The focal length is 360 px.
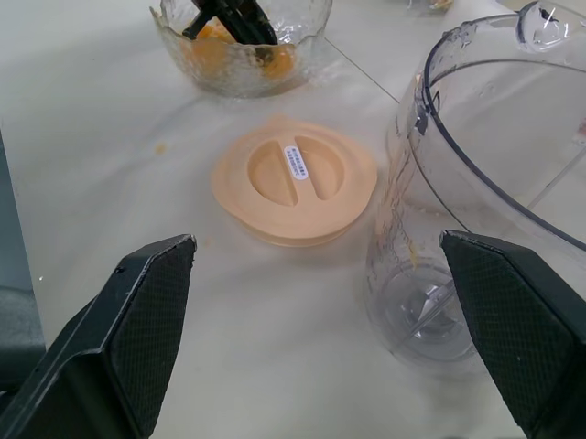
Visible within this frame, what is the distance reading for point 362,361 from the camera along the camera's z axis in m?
0.240

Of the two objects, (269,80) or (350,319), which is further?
(269,80)

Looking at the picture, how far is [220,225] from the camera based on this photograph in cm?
29.5

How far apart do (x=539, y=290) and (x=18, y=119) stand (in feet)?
1.460

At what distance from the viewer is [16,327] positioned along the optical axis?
0.370m

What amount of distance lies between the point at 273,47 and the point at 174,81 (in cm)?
12.7

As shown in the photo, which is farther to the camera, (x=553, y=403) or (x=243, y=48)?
(x=243, y=48)

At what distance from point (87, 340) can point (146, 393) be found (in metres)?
0.017

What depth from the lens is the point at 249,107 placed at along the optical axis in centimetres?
38.3

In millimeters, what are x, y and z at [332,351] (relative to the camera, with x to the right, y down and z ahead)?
(29, 89, 243)

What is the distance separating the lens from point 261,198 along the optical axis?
0.290 meters

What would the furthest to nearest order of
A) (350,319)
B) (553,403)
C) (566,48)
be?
(350,319)
(566,48)
(553,403)

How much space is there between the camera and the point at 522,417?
6.8cm

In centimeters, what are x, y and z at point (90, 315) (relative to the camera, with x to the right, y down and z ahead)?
(-3.5, 1.7, 6.2)

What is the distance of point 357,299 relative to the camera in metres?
0.265

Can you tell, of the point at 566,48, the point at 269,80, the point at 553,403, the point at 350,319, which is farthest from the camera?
the point at 269,80

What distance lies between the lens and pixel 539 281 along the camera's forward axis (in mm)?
67

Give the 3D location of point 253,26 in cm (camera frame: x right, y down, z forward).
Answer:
(-3.6, -19.2, 35.3)

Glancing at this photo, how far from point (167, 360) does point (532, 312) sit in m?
0.072

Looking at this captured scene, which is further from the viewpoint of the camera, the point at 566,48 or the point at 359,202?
the point at 359,202

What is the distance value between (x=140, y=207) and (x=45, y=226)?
0.250 ft

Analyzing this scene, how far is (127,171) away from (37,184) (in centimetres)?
7.7

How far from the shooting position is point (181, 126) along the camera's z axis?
0.360 metres
